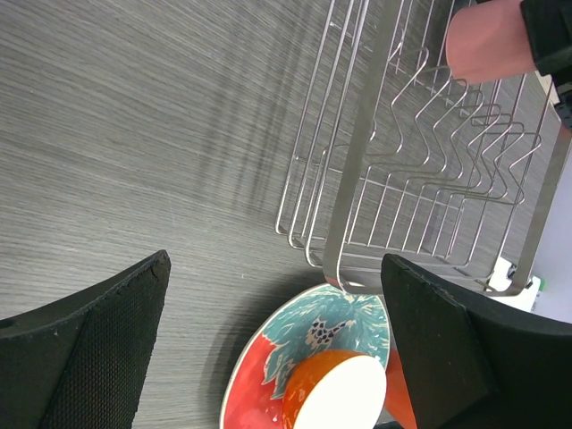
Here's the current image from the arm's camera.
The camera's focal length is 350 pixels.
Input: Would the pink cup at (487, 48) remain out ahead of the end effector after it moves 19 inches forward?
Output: no
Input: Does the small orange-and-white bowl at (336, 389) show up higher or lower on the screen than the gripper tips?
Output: lower
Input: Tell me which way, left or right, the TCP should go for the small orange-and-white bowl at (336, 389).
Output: right
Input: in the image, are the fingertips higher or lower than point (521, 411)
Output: higher
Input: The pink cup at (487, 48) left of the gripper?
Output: no
